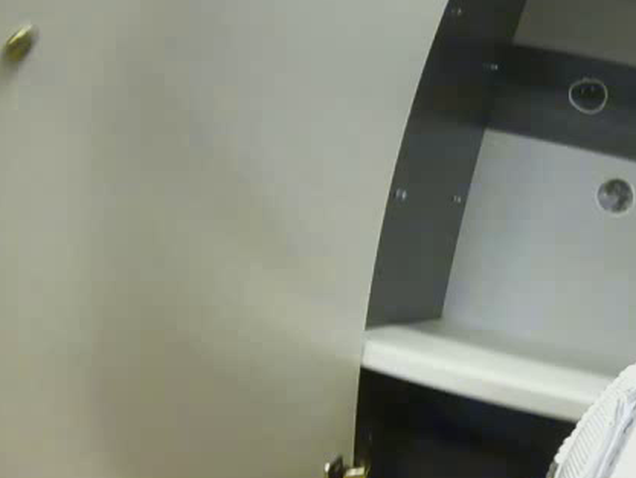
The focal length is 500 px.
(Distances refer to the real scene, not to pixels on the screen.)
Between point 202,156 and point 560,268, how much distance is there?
419mm

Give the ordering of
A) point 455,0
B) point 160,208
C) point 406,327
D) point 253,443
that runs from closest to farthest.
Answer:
point 160,208, point 253,443, point 455,0, point 406,327

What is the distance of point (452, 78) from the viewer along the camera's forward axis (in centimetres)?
33.4

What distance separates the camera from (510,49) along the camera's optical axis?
0.466 meters

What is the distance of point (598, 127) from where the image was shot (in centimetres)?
42.6

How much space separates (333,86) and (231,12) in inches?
2.98

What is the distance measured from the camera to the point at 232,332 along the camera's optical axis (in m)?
0.195

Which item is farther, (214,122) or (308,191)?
(308,191)

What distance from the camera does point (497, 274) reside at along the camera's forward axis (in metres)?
0.491

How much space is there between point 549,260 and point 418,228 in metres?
0.189

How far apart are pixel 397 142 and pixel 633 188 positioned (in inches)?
11.67

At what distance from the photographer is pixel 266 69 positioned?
6.77 inches

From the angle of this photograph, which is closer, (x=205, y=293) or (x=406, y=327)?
(x=205, y=293)

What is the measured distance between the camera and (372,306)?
319 mm

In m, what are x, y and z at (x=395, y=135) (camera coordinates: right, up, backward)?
(0.041, 0.067, -0.274)

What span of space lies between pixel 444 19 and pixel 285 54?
0.158 meters

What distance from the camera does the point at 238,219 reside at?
187 millimetres

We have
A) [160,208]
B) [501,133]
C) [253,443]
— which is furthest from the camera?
[501,133]

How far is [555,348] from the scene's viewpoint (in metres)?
0.435

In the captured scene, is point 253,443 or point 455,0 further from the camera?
point 455,0

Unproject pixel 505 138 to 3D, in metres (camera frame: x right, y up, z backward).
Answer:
(0.189, 0.123, -0.476)

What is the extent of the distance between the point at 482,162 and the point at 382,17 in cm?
31.3

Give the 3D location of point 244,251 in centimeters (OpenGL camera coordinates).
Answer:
(-3.0, -0.5, -19.4)
